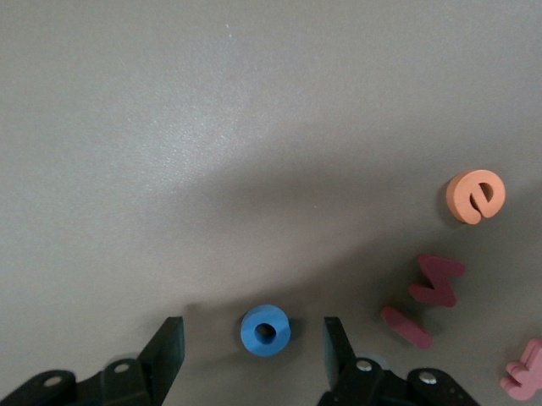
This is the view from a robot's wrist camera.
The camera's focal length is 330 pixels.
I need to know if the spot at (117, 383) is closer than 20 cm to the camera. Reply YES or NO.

YES

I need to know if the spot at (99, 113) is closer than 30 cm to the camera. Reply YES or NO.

YES

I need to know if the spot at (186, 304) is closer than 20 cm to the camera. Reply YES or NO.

YES

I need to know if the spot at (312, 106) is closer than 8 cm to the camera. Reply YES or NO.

NO

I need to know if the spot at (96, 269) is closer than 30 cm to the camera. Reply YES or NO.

YES

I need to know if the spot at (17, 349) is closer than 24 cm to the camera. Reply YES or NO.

YES

